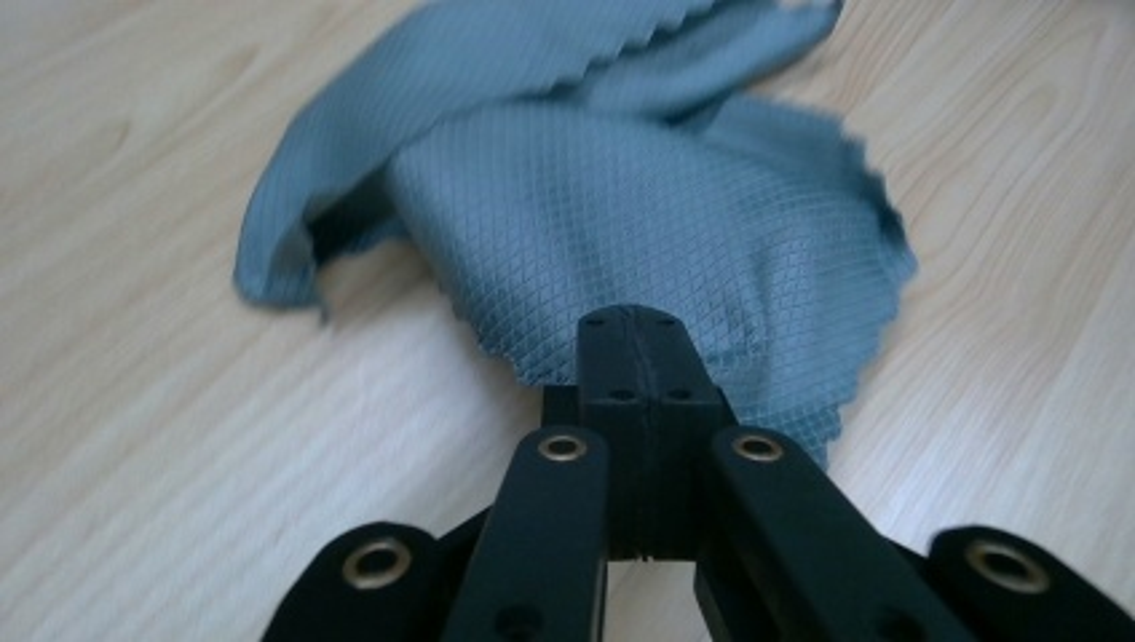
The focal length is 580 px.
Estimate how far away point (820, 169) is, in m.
0.180
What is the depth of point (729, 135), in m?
0.189
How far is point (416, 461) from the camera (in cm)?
14.2
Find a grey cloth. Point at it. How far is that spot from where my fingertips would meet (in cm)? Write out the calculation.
Where the fingertips would meet: pixel (617, 360), depth: about 11.4 cm
Grey cloth: pixel (536, 135), depth: about 15.9 cm
Forward = object depth - fingertip depth = 15.9 - 11.4 = 4.5 cm
Right of the fingertips: about -1.8 cm
Down from the fingertips: about -5.8 cm
Distance = sqrt(forward^2 + right^2 + down^2) = sqrt(4.5^2 + (-1.8)^2 + (-5.8)^2) = 7.6 cm
